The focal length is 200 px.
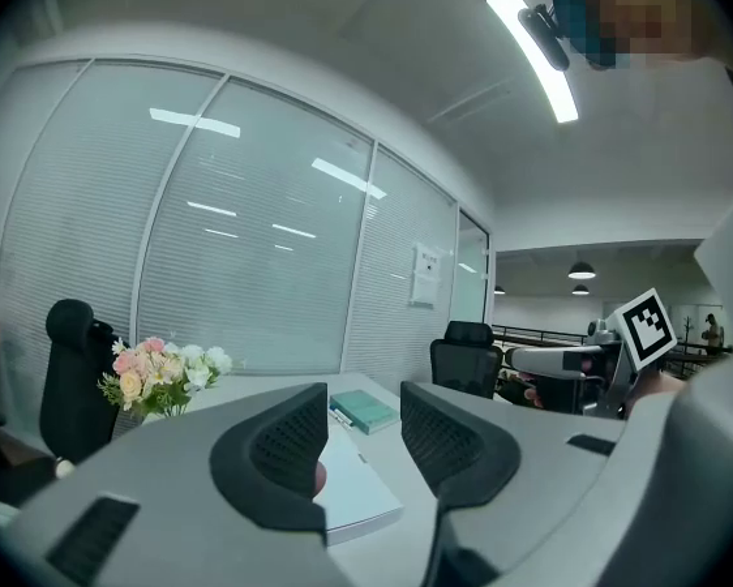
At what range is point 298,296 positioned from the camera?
3.467ft

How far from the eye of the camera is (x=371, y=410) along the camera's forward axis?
0.72 metres

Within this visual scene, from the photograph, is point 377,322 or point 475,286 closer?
point 377,322

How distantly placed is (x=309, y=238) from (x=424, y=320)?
3.808 feet

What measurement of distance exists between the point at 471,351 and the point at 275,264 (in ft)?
4.68

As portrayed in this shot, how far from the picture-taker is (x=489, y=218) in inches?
97.72

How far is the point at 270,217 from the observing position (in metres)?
0.95

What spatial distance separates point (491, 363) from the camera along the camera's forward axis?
4.154 feet

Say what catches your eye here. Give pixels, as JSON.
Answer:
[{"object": "book", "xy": [359, 496]}]

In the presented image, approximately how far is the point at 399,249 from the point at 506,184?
2.65 m

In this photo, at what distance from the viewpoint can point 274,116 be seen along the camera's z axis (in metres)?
0.88

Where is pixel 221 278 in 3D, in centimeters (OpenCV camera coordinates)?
(-69.9, -7.0, 82.7)

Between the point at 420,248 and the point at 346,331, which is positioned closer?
the point at 346,331

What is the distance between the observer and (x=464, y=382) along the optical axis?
127.6cm

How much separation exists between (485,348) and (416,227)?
1.11 m

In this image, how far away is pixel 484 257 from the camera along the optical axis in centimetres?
252.8

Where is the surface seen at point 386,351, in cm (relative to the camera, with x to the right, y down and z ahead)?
(15.0, 43.4, 143.7)

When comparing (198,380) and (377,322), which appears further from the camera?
(377,322)
